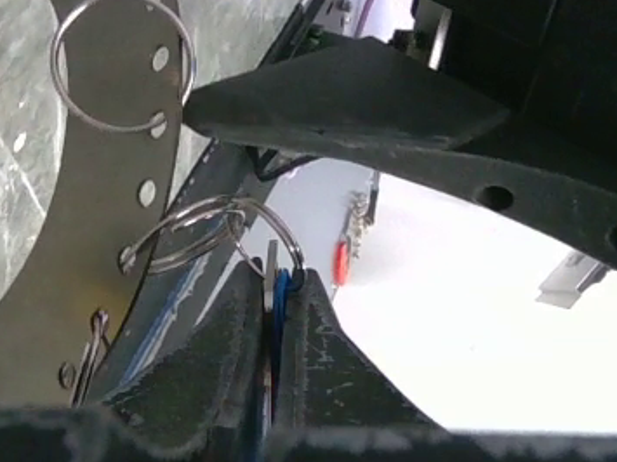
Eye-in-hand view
Question: Would the point at (411, 233) be more than 80 cm from the camera in this shot?
Answer: yep

Question: Find which of the point at (185, 167) and the point at (534, 355) lies farther from the camera. Answer in a sentence.
Answer: The farther one is the point at (534, 355).

Question: Is the point at (181, 273) at less than 100 cm from the camera?
Answer: yep

Question: Which is nearest the camera out of the point at (350, 214) and the point at (598, 198)? Tell me briefly.
Answer: The point at (598, 198), it seems.

Question: distance from camera to the point at (600, 190)? Tell me briefly.
Answer: Estimated at 17.8 cm.

Question: Let me check the distance from the point at (598, 198) to the point at (185, 167). Answer in a sentence.
Answer: It's about 31.0 cm.

